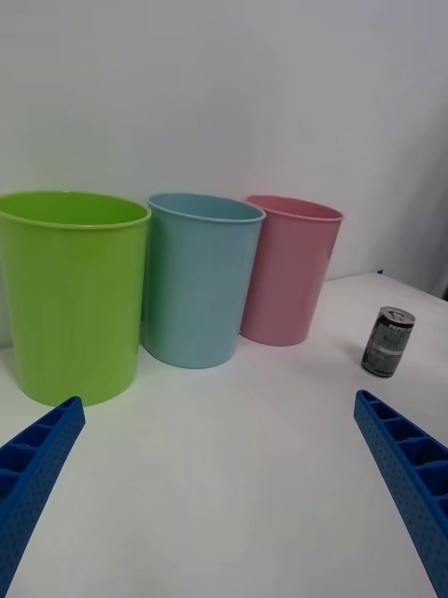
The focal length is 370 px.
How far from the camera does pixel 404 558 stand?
0.320 metres

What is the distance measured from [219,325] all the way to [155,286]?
0.102 m

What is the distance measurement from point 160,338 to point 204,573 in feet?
0.963

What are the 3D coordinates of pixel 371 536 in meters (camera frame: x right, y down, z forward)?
(0.136, 0.215, 0.331)

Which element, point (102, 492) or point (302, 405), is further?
point (302, 405)

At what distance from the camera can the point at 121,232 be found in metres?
0.366

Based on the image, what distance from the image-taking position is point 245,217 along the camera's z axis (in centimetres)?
54.7

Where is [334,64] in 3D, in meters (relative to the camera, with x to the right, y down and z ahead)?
(0.204, -0.432, 0.663)

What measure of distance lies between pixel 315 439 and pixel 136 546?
8.86 inches

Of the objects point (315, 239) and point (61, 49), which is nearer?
point (61, 49)

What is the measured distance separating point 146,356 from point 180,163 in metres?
0.300

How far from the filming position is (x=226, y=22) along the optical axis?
0.515 m

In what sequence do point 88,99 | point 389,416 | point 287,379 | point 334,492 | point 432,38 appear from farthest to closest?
point 432,38 > point 287,379 > point 88,99 > point 334,492 > point 389,416

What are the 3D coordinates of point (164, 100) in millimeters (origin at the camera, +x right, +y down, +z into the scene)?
(-82, -282, 513)

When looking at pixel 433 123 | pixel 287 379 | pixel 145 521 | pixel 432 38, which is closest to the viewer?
pixel 145 521

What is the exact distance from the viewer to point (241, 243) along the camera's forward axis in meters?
0.460

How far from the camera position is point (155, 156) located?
0.542 m

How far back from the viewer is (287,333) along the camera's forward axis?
60.8 cm

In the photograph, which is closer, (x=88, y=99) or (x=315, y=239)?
(x=88, y=99)

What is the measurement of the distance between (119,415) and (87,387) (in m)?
0.049

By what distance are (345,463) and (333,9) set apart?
2.306 feet

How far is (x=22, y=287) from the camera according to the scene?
368 mm

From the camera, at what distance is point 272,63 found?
58.7cm
